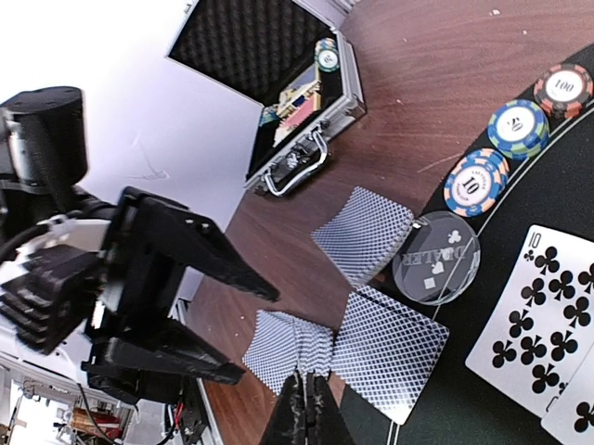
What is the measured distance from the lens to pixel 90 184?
1.546ft

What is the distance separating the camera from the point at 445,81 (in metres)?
0.247

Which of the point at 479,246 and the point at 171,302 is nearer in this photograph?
the point at 479,246

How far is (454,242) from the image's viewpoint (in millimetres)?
176

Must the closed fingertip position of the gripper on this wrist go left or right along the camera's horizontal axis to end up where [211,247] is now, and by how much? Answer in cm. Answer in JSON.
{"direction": "left", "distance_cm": 4.8}

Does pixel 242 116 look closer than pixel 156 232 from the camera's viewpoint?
No

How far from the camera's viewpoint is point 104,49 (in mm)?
408

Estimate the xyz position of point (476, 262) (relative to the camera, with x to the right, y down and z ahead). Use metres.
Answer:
(0.100, 0.024, 0.160)

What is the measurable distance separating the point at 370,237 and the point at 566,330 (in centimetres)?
15.0

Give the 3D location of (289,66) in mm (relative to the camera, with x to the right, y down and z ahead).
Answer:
(-22, -268, 504)

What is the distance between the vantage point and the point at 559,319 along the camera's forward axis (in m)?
0.110

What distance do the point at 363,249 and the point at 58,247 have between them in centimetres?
19.5

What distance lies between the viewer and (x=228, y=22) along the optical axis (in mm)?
420

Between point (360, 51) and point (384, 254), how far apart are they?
338 millimetres

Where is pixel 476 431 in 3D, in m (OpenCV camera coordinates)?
(0.089, 0.107, 0.118)

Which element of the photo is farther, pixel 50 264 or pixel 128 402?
pixel 128 402

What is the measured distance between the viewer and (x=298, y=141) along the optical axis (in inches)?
14.44

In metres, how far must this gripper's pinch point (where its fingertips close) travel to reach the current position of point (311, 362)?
0.151

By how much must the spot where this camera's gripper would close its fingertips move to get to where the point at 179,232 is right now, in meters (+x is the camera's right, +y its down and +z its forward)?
(-0.064, -0.048, 0.060)

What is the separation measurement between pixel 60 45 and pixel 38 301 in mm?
539

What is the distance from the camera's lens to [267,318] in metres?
0.311

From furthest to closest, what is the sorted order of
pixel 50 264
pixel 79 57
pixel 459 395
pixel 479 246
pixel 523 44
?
pixel 79 57 → pixel 523 44 → pixel 479 246 → pixel 459 395 → pixel 50 264

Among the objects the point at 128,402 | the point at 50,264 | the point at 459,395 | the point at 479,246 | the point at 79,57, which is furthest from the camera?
the point at 79,57

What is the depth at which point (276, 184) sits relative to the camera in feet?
1.336

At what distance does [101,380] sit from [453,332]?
1.290 ft

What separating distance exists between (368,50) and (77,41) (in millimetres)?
479

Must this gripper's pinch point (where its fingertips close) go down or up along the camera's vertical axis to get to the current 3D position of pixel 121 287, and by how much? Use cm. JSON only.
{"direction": "up", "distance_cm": 1.8}
